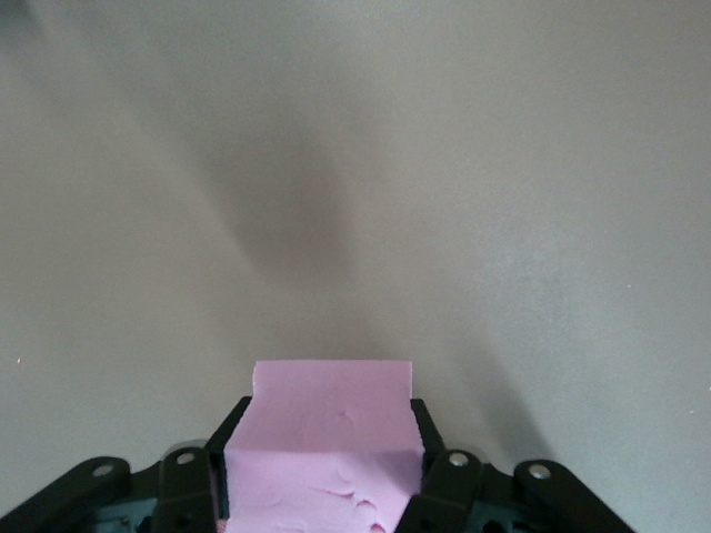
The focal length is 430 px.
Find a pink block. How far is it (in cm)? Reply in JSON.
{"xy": [324, 450], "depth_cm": 12.1}
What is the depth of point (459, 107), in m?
0.248
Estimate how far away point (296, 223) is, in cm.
28.4
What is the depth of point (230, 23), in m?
0.245
